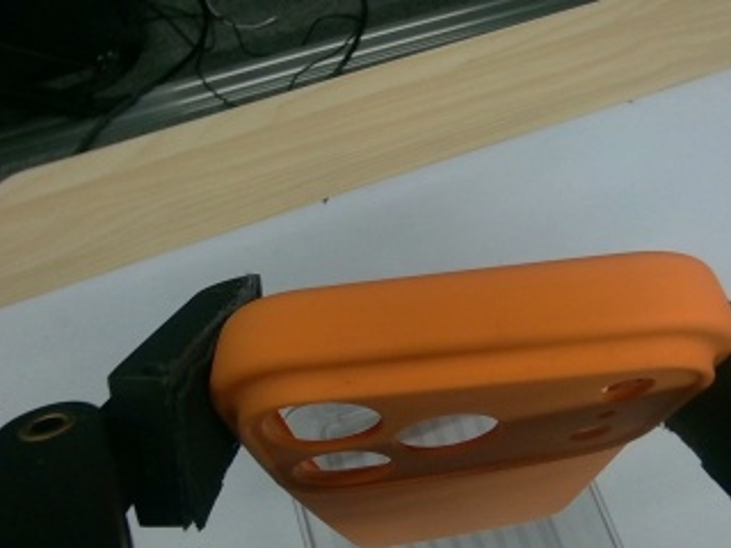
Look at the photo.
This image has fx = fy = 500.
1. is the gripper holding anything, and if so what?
yeah, it's holding an orange phone case.
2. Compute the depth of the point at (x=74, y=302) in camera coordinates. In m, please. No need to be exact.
Roughly 0.29 m.
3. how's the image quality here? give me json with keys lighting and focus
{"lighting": "a bit dim", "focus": "slightly soft"}
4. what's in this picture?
an orange phone case with camera cutouts is held between dark gripper jaws above a white surface with a light wood strip, with some dark cables in the background.
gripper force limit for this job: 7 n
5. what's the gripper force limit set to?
the gripper force limit is 7 n.
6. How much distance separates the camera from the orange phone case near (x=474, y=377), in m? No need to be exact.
Roughly 0.06 m.
